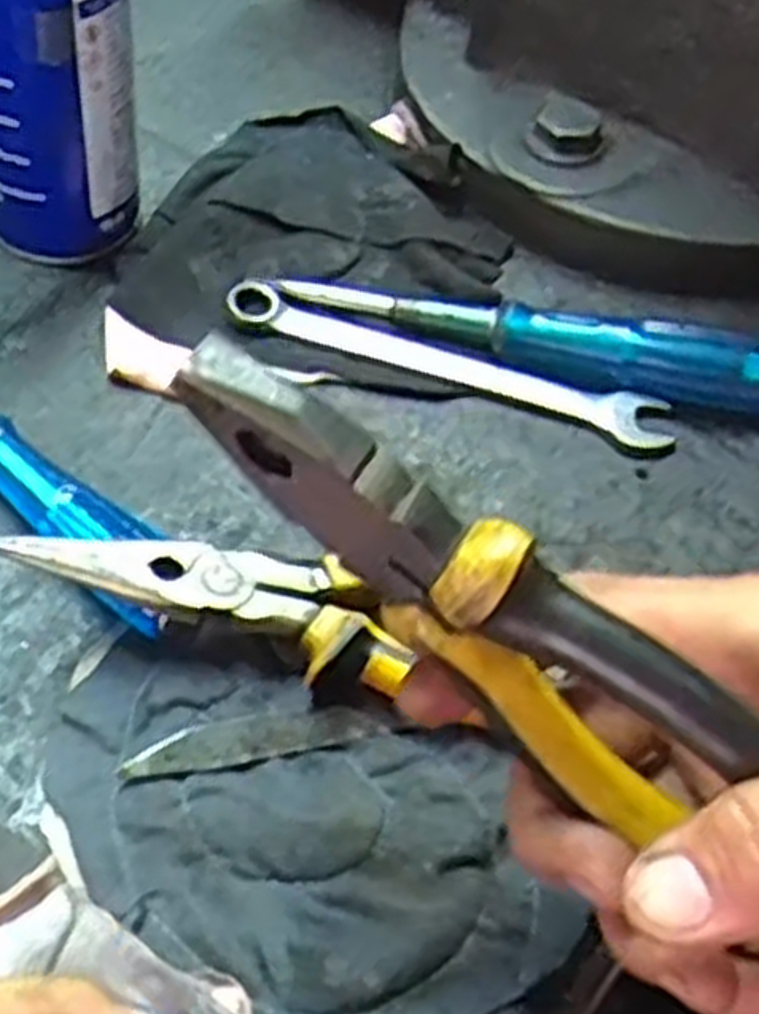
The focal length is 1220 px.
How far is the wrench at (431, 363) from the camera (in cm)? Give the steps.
Edges: (226, 296), (677, 439)
True size across the line of sight ≈ 17.6 cm
Size in the image = sqrt((677 - 226)^2 + (439 - 296)^2) = 473 px
Distance from the camera = focal length * true size / size in the image = 1220 * 17.6 / 473 = 45.4 cm
